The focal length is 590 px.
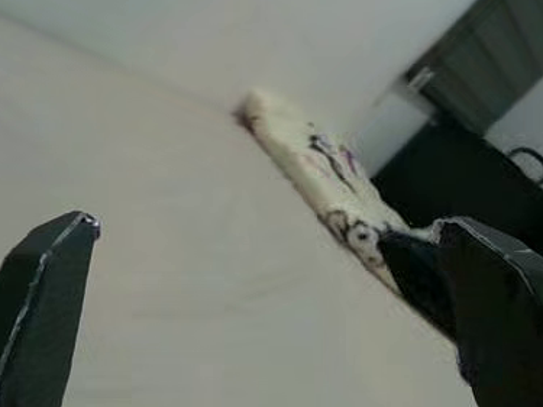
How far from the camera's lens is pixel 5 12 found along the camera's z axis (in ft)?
2.717

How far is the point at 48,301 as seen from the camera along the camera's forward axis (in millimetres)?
84

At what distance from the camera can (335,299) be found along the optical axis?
992 mm

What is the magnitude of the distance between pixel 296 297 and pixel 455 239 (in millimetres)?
799

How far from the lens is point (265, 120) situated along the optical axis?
1320 millimetres

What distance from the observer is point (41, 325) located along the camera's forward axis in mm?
81

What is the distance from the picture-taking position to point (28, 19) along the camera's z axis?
849mm

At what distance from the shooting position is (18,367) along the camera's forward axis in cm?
7.3

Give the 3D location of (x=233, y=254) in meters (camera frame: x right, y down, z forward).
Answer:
(-0.057, 0.072, 0.866)

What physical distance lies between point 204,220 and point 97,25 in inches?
14.20

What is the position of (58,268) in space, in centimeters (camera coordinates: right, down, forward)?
(-3.3, 1.0, 8.9)

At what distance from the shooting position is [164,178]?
88.9 centimetres

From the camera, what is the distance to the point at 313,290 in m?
0.957

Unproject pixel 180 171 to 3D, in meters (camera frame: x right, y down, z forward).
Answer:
(-0.149, -0.053, 0.940)
